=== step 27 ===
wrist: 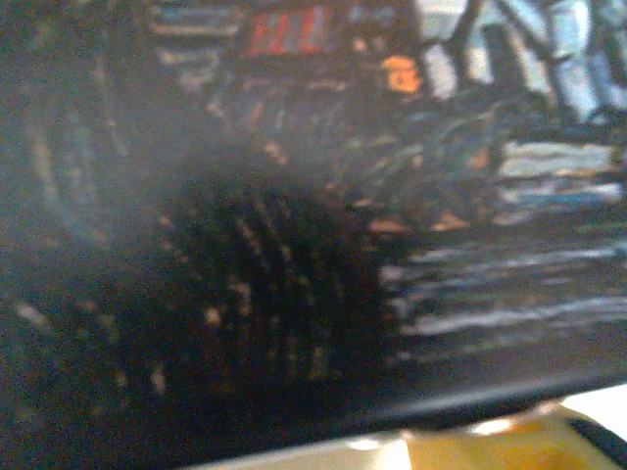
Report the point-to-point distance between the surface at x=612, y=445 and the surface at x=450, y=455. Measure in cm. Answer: 2.4
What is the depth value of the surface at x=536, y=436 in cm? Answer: 6.0
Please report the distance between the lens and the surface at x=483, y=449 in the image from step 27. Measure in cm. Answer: 5.8
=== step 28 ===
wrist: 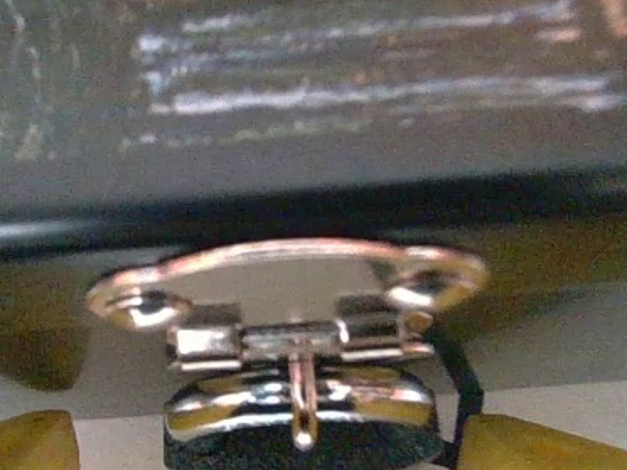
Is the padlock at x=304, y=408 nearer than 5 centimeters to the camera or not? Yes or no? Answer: no
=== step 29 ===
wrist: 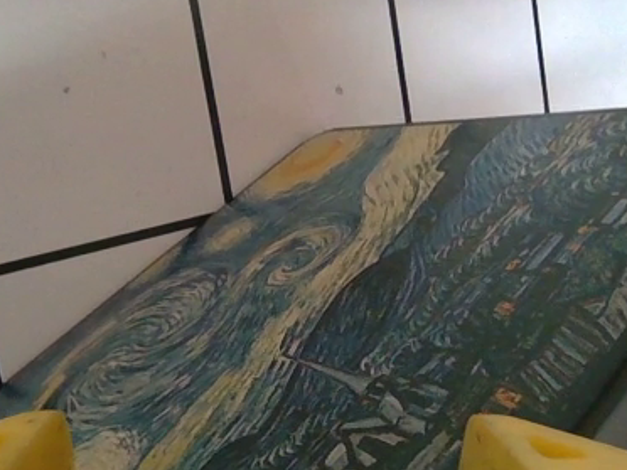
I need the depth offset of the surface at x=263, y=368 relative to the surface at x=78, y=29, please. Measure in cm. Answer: -7.3
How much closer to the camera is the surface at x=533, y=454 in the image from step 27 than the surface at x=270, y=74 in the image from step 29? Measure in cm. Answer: 21.5
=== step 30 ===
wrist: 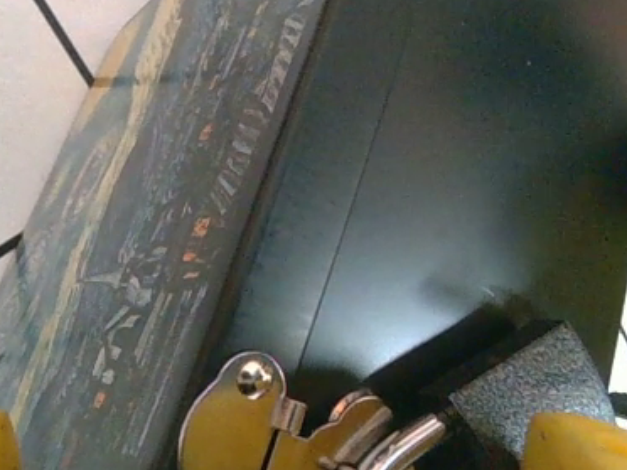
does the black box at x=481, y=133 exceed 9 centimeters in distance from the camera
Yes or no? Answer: yes
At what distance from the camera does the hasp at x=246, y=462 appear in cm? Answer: 8.5
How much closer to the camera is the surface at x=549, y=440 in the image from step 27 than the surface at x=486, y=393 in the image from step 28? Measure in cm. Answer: 5.4
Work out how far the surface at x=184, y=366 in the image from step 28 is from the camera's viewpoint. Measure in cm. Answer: 8.0
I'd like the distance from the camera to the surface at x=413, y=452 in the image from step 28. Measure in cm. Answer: 9.2
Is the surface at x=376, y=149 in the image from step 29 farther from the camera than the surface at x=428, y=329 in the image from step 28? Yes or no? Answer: yes
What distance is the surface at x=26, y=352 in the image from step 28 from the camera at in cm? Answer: 7.9
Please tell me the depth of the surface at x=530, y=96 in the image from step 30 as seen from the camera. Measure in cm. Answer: 12.2
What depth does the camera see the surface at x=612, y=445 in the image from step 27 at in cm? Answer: 5.8
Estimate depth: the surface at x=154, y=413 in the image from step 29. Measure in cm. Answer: 16.0
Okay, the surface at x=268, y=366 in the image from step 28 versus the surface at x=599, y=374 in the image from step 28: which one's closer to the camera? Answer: surface at x=268, y=366 in the image from step 28
